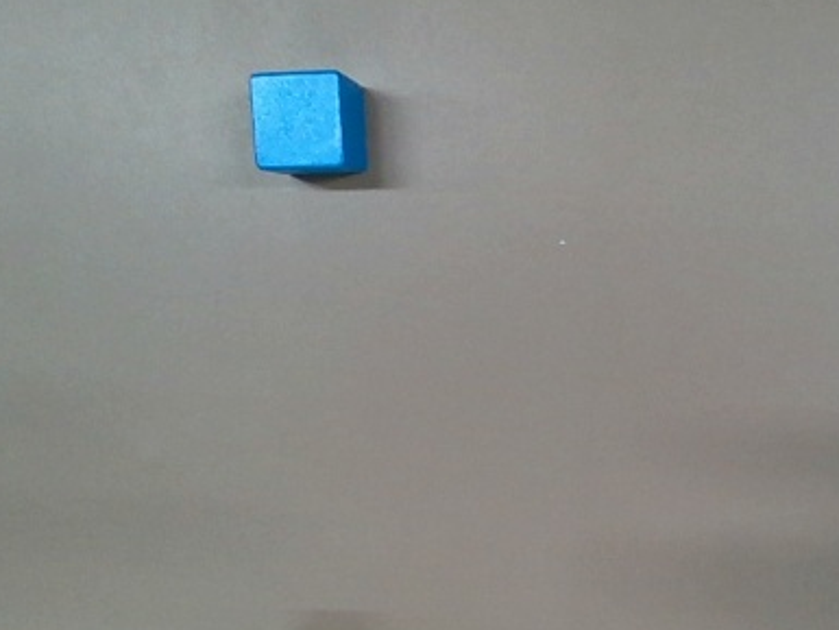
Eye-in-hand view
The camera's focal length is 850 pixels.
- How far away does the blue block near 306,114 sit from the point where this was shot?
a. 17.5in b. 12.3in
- a.
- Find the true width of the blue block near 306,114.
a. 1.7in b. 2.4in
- b.
